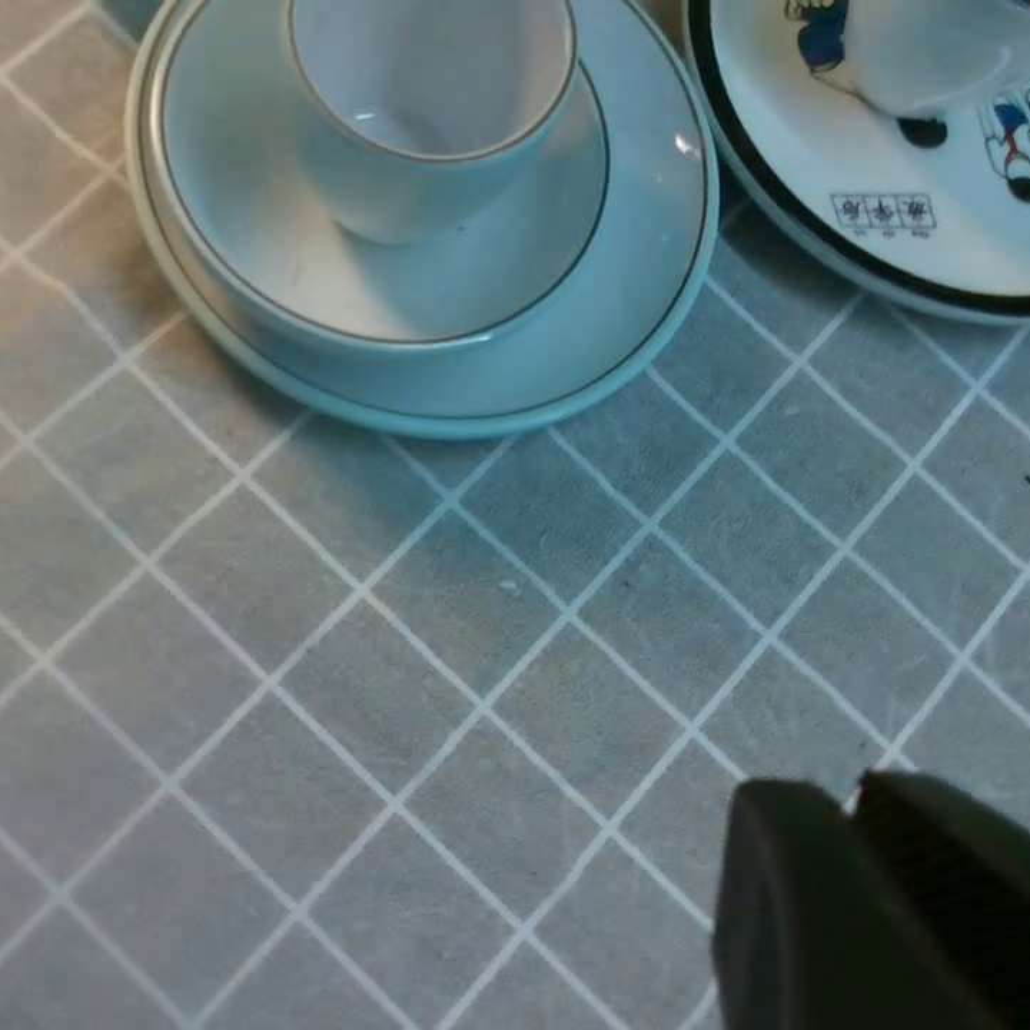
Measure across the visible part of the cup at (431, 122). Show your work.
Real size: about 6.5 cm
Opposite edges: (295, 122), (554, 122)
Size in the image = 554 - 295 = 259 px
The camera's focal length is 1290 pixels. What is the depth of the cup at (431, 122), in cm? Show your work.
Distance = focal length * real size / size in the image = 1290 * 6.5 / 259 = 32.4 cm
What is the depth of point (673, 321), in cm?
39.4
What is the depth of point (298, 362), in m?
0.374
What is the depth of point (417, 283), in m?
0.378
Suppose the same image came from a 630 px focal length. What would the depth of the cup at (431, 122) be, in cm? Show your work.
Distance = focal length * real size / size in the image = 630 * 6.5 / 259 = 15.8 cm
